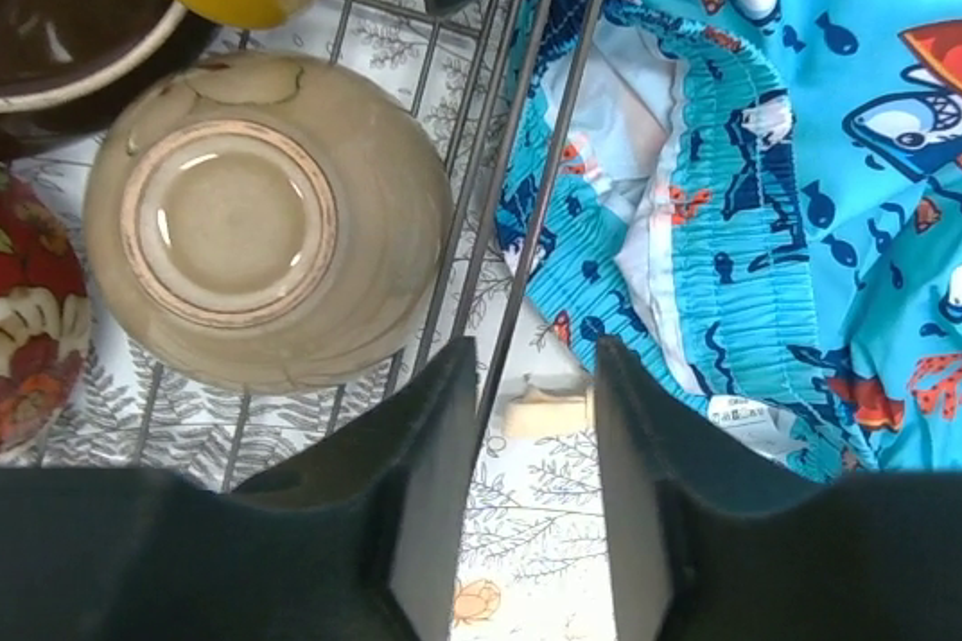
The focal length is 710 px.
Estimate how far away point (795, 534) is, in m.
0.038
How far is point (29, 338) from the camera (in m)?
0.202
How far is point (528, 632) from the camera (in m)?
0.284
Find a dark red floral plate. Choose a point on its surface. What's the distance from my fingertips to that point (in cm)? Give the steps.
Where the fingertips would meet: at (534, 351), depth ≈ 14.9 cm
Dark red floral plate: at (27, 302), depth ≈ 20.1 cm
Forward = object depth − fingertip depth = 20.1 − 14.9 = 5.2 cm
Right of the fingertips ≈ -14.6 cm
Down from the fingertips ≈ -0.7 cm
Straight-line distance = √(forward² + right² + down²) = √(5.2² + (-14.6)² + (-0.7)²) = 15.5 cm
